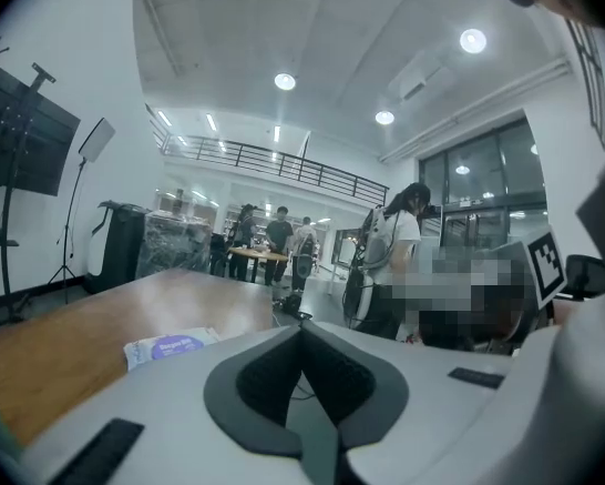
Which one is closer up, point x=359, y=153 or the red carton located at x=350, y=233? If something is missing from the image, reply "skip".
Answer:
skip
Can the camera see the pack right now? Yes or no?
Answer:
yes
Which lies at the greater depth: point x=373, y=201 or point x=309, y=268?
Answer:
point x=373, y=201
